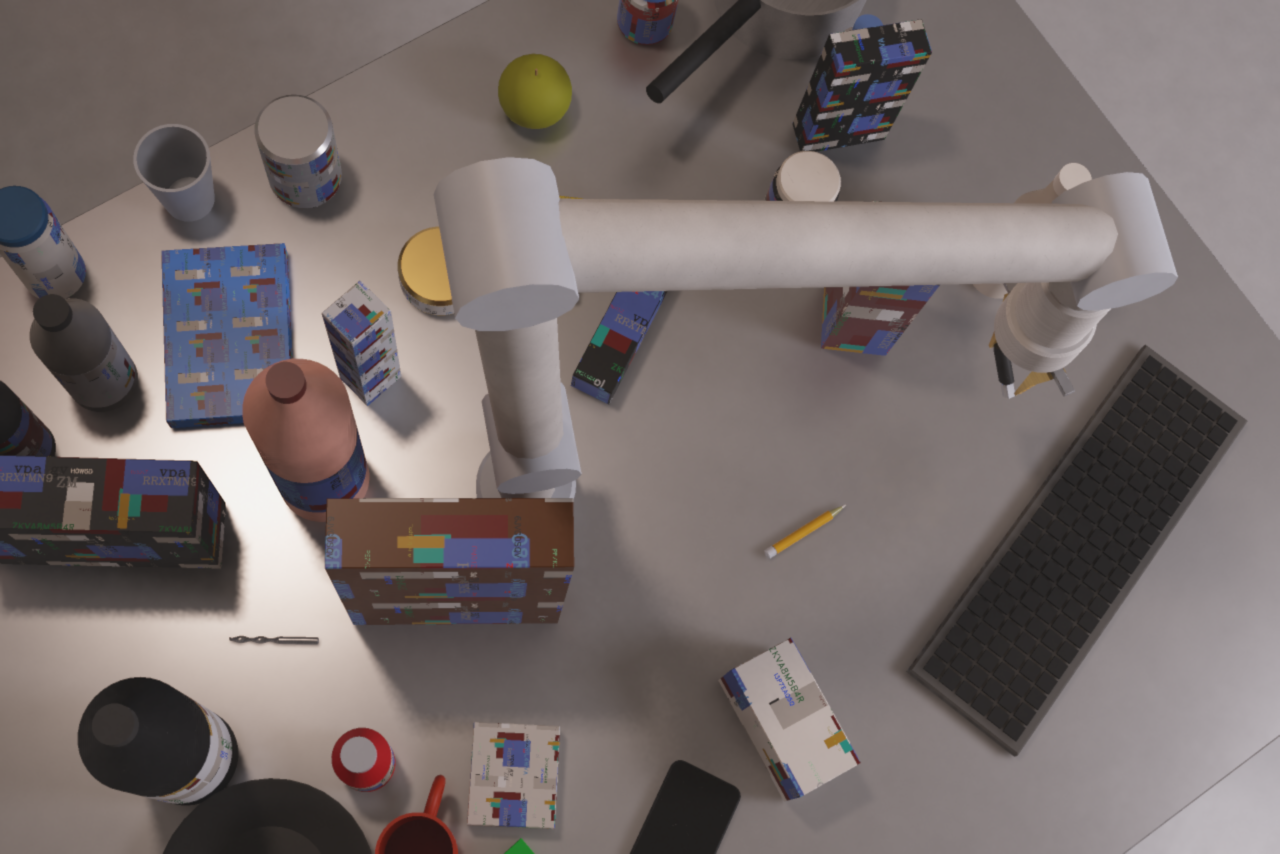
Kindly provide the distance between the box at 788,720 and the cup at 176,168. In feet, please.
2.7

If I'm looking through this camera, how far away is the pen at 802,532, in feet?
5.1

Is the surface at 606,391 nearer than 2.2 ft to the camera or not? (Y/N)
N

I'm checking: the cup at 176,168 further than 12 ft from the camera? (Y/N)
N

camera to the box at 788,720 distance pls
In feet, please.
4.7

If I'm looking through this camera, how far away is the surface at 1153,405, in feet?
5.3

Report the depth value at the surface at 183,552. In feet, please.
4.6

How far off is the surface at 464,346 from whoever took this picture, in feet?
5.1

